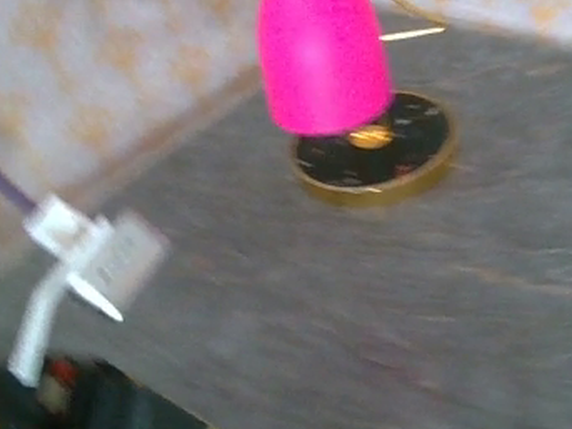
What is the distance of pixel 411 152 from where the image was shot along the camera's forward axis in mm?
575

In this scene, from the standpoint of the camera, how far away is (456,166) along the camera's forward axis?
1.889ft

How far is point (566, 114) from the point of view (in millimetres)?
592

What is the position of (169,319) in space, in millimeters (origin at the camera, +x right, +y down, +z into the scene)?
(-93, 83, 525)

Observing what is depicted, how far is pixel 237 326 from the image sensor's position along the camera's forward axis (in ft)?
1.65

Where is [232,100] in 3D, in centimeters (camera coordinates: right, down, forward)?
(-6.3, -13.4, 76.7)

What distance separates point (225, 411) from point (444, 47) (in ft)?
1.60

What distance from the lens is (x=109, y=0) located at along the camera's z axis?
2.278 feet

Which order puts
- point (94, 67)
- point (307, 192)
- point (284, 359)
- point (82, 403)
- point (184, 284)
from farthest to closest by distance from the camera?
point (94, 67)
point (307, 192)
point (184, 284)
point (284, 359)
point (82, 403)

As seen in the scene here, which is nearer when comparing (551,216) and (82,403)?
(82,403)

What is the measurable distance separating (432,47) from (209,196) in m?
0.32

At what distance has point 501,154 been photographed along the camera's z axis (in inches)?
22.53

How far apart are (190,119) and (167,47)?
0.09 metres

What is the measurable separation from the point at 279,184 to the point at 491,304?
240mm

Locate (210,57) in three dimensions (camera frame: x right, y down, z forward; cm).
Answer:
(-9.3, -19.5, 80.7)

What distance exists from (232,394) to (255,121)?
0.35m

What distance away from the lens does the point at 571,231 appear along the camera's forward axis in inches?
19.15

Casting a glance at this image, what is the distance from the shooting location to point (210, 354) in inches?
19.18

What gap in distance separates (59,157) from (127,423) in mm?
539

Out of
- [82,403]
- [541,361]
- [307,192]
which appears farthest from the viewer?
[307,192]

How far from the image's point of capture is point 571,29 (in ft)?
2.23

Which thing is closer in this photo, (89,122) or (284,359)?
(284,359)

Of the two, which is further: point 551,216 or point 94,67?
point 94,67
